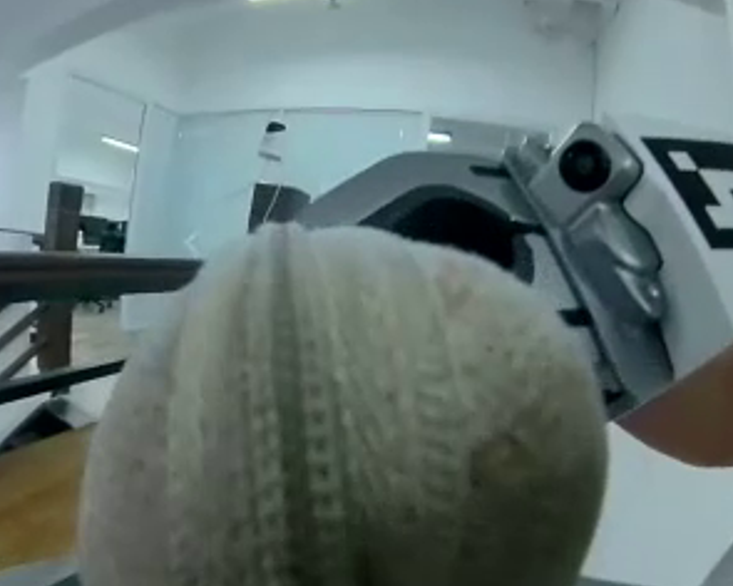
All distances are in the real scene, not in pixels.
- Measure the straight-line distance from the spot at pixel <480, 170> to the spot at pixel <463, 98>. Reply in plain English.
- Straight line: 313 cm.
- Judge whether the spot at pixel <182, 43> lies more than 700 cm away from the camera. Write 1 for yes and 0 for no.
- 0
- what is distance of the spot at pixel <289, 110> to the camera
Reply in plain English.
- 318 cm or so.
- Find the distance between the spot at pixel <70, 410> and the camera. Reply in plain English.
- Maybe 154 cm.
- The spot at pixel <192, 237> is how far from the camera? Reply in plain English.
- The depth is 341 cm.
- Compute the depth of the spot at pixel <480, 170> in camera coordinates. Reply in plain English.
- Somewhere near 15 cm.
